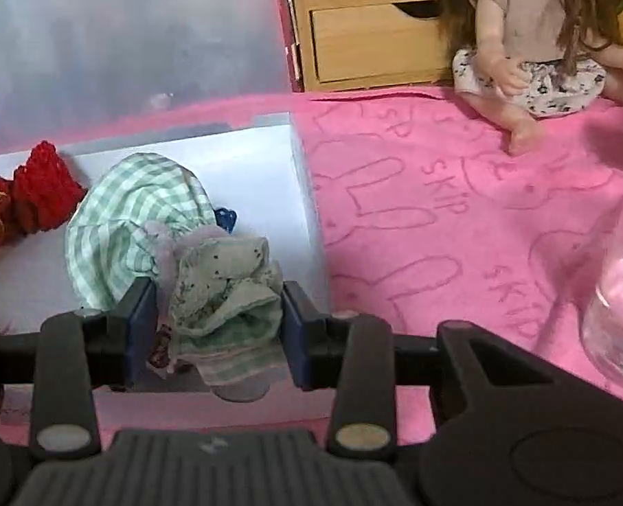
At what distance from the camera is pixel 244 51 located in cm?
42.0

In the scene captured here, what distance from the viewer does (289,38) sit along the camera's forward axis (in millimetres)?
418

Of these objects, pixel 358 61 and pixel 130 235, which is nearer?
pixel 130 235

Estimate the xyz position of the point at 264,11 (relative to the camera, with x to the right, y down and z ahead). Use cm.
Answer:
(-3.6, -20.6, 40.3)

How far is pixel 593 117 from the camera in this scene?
382mm

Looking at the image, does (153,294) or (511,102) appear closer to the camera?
(153,294)

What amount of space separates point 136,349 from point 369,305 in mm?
174

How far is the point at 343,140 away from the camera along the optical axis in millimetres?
388

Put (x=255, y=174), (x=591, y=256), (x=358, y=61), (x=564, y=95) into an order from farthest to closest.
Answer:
(x=358, y=61), (x=564, y=95), (x=255, y=174), (x=591, y=256)

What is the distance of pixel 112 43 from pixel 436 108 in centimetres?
28.9

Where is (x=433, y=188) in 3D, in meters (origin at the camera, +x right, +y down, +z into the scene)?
(0.082, -0.041, 0.333)

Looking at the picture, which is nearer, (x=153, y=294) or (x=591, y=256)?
(x=153, y=294)

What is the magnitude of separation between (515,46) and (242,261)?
34.2 cm

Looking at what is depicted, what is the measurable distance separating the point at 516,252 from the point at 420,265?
0.06 m

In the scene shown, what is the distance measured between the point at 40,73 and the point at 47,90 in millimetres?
18

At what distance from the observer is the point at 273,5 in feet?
1.32

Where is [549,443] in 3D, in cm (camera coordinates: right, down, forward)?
(3.2, 2.6, 5.9)

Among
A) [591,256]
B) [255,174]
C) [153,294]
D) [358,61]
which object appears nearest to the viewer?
[153,294]

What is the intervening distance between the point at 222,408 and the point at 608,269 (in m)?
0.19

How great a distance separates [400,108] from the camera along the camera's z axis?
1.387ft

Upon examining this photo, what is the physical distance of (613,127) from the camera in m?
0.37

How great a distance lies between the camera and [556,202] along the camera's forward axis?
0.31 m

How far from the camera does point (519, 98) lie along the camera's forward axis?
36.6 cm
